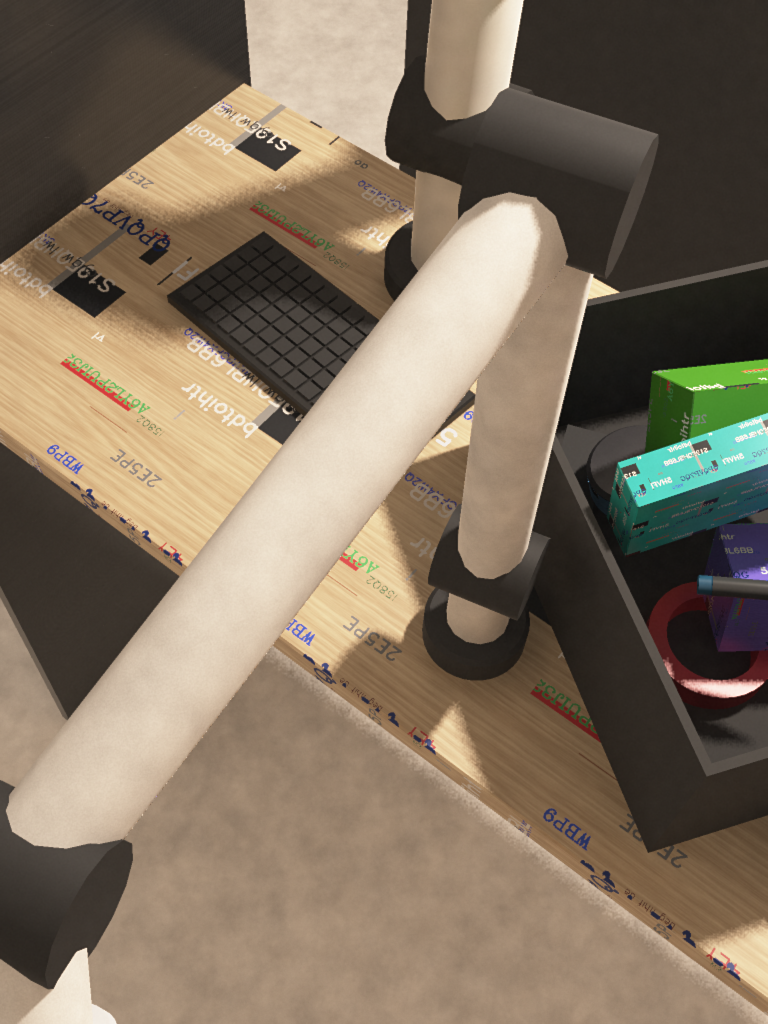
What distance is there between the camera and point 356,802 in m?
1.864

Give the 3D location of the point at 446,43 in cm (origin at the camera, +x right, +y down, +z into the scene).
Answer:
(5.0, -37.9, 94.4)

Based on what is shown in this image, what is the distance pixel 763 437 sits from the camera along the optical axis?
82.8 centimetres

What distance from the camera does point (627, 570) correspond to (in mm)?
1019

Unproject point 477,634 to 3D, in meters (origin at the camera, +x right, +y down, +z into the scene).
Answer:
(0.074, 0.097, 0.929)

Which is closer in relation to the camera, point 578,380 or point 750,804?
point 750,804

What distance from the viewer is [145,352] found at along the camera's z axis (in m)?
1.139

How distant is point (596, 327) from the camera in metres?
0.988

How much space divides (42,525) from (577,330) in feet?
3.505

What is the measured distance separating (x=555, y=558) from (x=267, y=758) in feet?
3.539

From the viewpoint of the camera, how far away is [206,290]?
116.3 centimetres

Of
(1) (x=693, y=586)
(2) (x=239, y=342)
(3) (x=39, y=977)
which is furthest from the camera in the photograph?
(2) (x=239, y=342)

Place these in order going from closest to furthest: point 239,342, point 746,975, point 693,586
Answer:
point 746,975
point 693,586
point 239,342

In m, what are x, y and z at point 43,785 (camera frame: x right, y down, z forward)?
(-0.143, 0.115, 0.489)

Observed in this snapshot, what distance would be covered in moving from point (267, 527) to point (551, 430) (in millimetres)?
250

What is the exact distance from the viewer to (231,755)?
6.232 feet

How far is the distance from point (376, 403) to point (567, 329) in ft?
0.481

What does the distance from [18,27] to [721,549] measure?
764mm

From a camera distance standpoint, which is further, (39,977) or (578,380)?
(578,380)

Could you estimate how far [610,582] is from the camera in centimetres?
83.0

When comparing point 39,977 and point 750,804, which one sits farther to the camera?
point 750,804

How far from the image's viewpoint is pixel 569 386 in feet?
3.443

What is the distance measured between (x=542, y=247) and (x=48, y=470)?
0.679 metres
